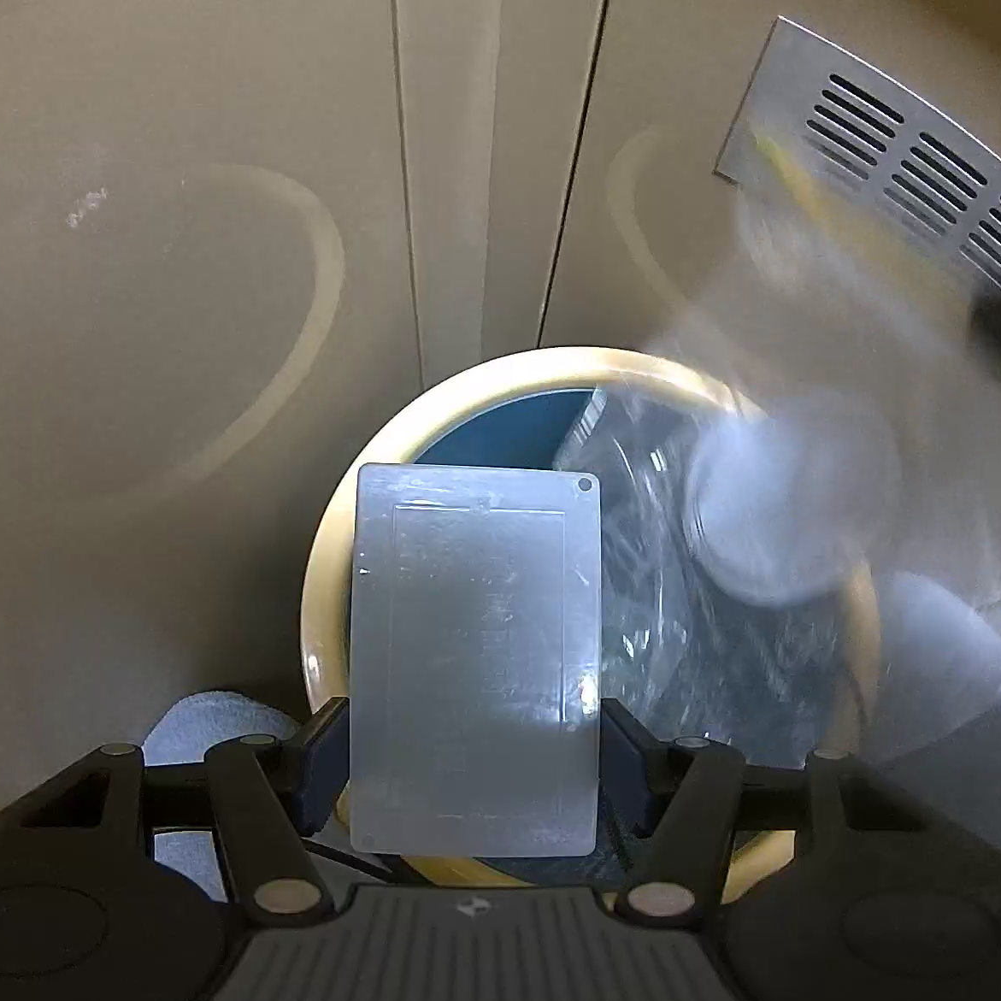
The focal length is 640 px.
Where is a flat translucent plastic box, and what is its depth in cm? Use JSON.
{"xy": [474, 661], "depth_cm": 14.1}
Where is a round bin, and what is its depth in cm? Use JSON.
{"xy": [326, 584], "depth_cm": 27.5}
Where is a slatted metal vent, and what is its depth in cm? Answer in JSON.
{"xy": [950, 192], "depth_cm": 14.9}
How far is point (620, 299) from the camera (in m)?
0.31
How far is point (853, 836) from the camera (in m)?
0.07
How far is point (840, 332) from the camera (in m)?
0.24
